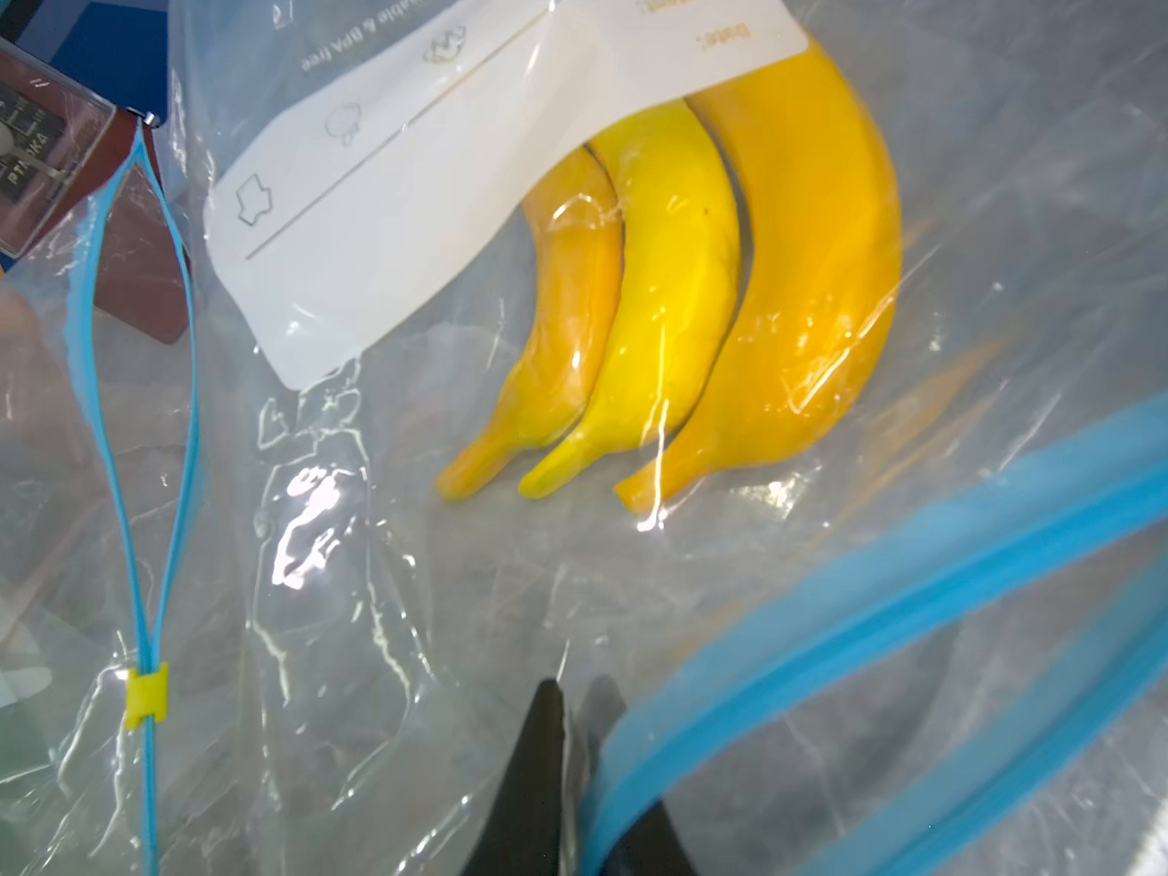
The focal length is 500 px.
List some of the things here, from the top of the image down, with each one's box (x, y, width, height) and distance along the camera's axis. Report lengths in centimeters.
1. yellow banana: [616, 42, 285, 472], 13.2 cm
2. yellow banana: [520, 101, 219, 397], 14.7 cm
3. yellow banana: [436, 147, 186, 353], 15.1 cm

